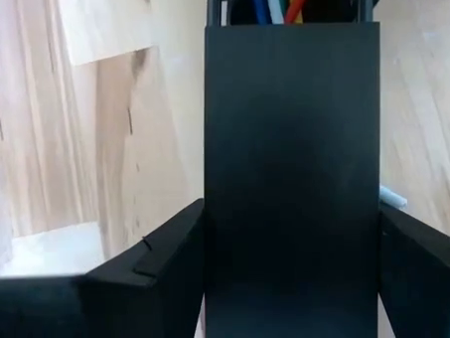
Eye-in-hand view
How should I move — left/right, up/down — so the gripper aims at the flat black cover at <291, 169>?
0.00 m left; 0.02 m up
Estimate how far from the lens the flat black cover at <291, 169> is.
0.09 m
